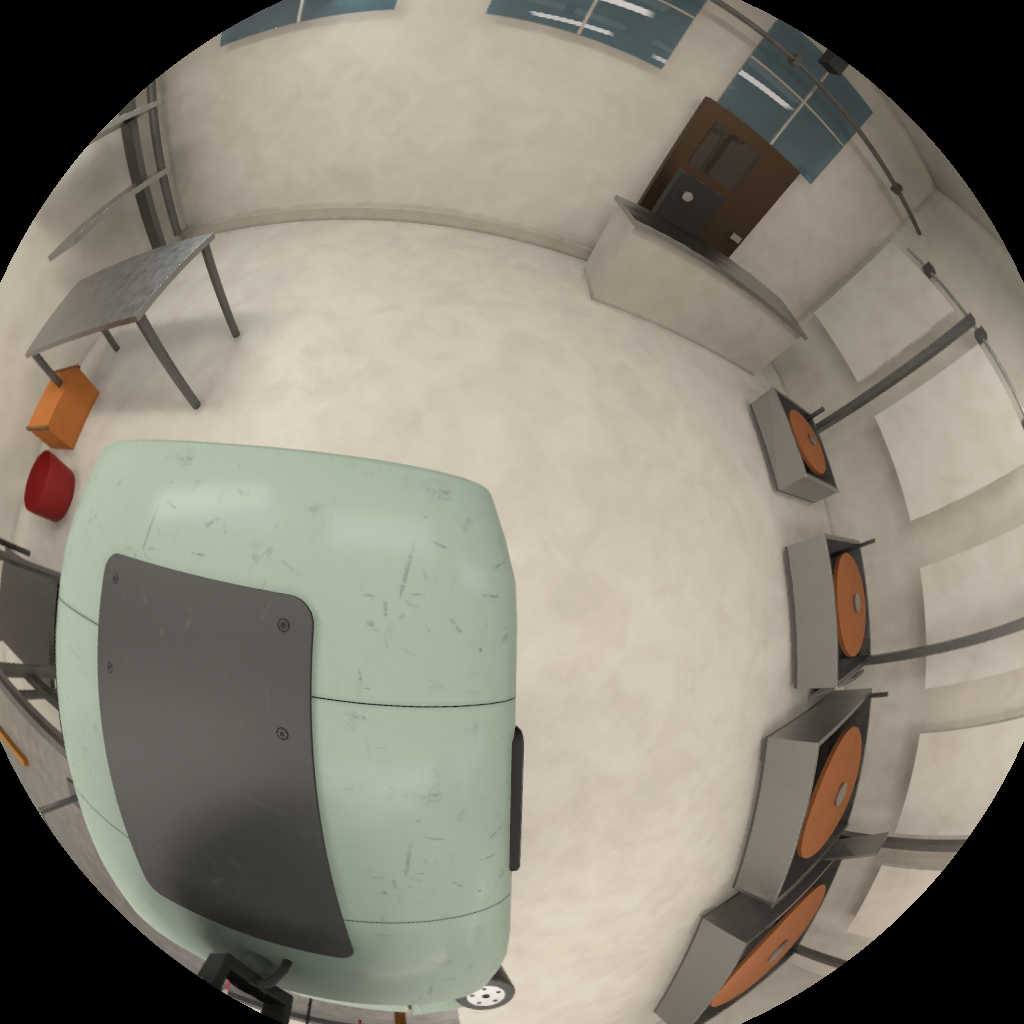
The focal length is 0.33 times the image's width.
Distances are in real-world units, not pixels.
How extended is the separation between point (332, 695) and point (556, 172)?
372.8cm

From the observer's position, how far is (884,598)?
1.88m

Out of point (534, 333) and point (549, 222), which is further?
point (549, 222)

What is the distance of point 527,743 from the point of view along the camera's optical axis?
4.267 ft

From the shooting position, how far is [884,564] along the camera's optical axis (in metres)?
1.95

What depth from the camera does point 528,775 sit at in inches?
48.93

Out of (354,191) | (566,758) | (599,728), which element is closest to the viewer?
(566,758)

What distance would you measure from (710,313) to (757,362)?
1.04 meters

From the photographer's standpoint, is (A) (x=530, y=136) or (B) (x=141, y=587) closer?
(B) (x=141, y=587)

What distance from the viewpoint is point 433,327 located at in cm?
193.3

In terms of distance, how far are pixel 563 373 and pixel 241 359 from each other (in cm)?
212.3

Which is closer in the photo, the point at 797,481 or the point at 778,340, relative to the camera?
the point at 797,481

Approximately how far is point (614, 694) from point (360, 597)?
1.71 meters

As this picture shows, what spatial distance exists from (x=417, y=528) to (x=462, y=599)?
0.04 m

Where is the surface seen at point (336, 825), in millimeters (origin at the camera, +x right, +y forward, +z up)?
(-90, 103, -161)

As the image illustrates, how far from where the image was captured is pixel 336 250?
200.4 cm

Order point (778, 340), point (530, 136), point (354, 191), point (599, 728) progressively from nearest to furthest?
point (599, 728) < point (530, 136) < point (354, 191) < point (778, 340)

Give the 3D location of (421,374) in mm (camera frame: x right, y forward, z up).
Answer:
(-519, 1783, 789)

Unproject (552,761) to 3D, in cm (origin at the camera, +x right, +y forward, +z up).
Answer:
(19.2, 129.4, -118.4)

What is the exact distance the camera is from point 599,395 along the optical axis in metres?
2.11

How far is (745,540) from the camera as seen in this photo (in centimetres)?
211.2

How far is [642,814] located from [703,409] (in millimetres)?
2980

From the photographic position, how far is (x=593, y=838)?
116.7cm
